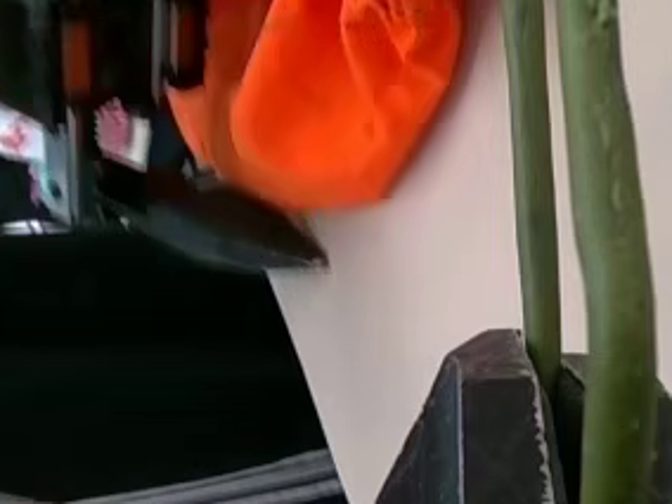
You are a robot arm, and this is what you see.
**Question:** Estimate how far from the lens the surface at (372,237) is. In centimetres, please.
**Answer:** Roughly 26.6 centimetres.

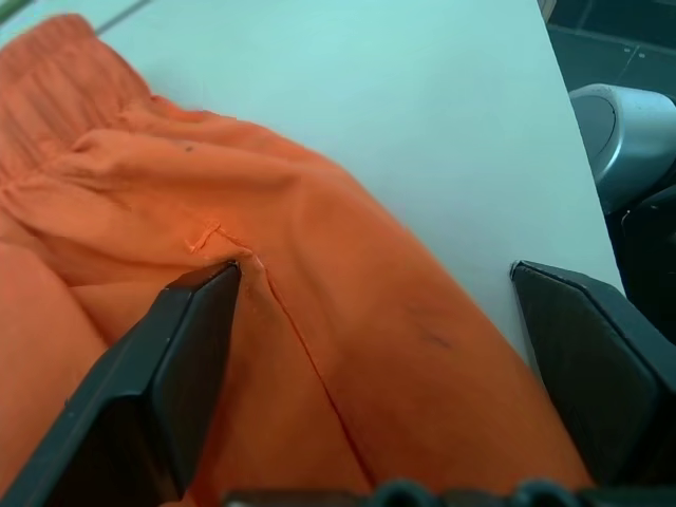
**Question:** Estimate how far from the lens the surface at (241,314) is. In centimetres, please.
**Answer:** Roughly 9.7 centimetres.

